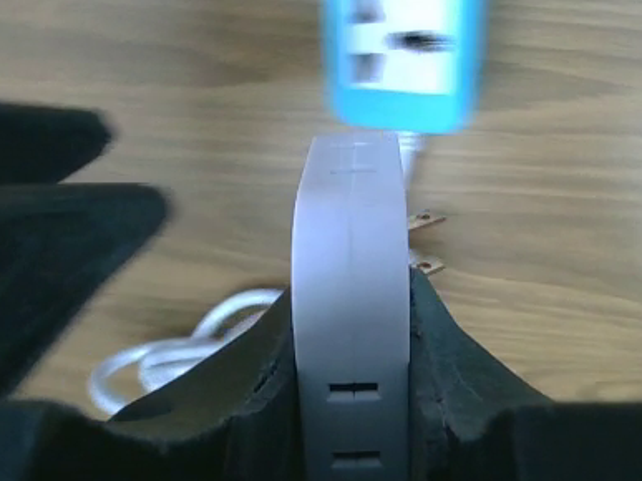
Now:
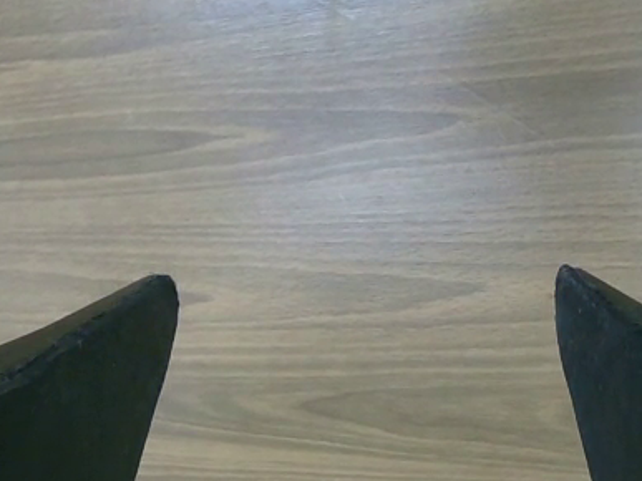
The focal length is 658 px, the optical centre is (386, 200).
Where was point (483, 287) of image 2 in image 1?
[620, 90]
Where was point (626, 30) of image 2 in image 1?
out of view
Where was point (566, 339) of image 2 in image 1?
on the gripper
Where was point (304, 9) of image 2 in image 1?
out of view
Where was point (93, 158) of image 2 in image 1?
out of view
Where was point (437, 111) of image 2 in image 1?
out of view
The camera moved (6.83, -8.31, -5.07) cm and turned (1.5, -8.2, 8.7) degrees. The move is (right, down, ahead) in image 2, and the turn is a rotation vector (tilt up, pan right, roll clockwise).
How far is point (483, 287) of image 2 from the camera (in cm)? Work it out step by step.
Same point in image 1: (620, 90)
Lens distortion: small
Corrected for the turn = (620, 90) rotated by (-1.5, 8.2, -8.7) degrees = (711, 58)
Parallax in y = 58 − 287 = -229 px
Pixels from centre = 58 − 200 = -142 px
Depth = (focal length × move down − pixels from centre × move ahead) ÷ parallax = (658 × (-8.31) − (-142) × (-5.07)) ÷ (-229) = (-5467.98 − 719.94) ÷ (-229) = -6187.92 ÷ (-229) = 27.0 cm
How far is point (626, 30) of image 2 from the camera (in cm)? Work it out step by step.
Same point in image 1: out of view, so can't triangulate
Depth ≈ 21.2 cm
